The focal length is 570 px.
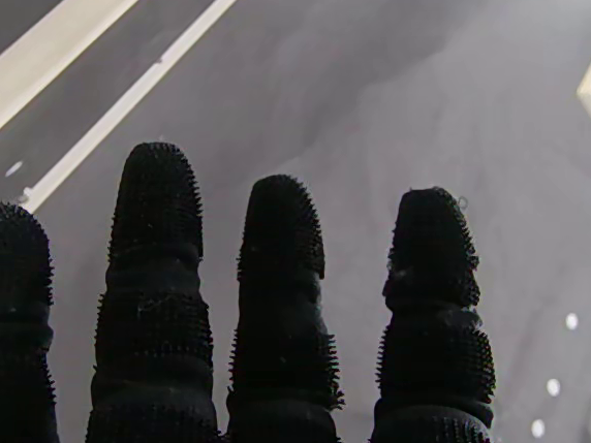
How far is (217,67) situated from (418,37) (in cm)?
25.4

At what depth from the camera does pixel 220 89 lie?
1.682 feet

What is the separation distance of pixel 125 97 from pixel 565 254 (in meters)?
0.58

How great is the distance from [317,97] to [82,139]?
0.23 m

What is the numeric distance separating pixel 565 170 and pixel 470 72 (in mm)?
199

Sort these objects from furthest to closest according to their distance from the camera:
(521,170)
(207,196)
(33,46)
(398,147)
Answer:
(521,170) > (398,147) > (207,196) > (33,46)

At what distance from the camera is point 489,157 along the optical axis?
68.4cm

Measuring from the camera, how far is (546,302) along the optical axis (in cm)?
72.2

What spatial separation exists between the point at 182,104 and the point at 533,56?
487 mm

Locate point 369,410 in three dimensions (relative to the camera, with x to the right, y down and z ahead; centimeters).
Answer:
(7.3, 18.8, 58.3)

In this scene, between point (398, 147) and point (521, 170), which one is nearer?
point (398, 147)

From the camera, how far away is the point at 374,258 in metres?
0.59

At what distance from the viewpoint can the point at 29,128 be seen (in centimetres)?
42.5

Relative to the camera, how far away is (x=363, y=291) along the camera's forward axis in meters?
0.59

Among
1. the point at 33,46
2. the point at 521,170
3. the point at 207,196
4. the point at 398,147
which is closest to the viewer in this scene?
the point at 33,46

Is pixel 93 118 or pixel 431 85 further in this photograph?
pixel 431 85

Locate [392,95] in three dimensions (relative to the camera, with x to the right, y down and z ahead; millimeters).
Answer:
(104, -138, 614)

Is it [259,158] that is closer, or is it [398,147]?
[259,158]

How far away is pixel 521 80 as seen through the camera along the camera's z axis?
2.364 feet

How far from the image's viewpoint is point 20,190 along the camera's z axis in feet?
1.39

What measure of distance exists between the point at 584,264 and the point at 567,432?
8.30 inches

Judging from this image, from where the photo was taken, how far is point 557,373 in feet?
2.38

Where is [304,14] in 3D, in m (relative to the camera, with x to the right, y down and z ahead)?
(0.009, -0.209, 0.561)
